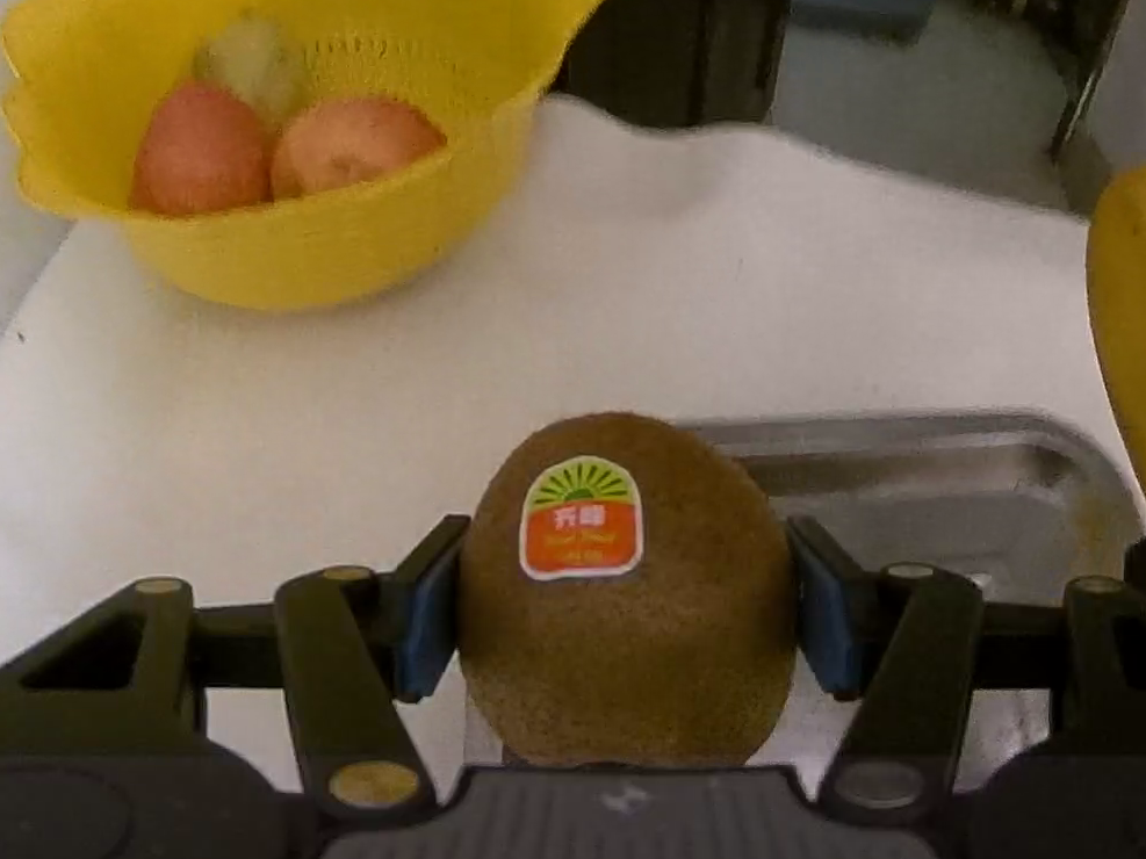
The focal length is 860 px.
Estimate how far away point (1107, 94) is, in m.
1.322
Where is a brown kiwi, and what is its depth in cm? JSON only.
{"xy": [668, 659], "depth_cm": 10.8}
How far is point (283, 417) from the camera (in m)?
0.261
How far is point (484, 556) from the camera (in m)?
0.122
